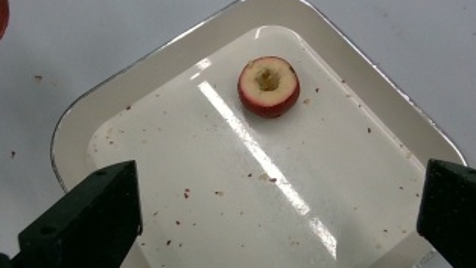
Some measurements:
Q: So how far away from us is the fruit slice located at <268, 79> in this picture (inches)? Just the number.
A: 6.3
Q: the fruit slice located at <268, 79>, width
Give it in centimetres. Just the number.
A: 2.9
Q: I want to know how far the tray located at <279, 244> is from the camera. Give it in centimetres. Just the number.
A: 14.7
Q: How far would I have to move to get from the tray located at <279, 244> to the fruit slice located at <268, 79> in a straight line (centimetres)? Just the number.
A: 7.7
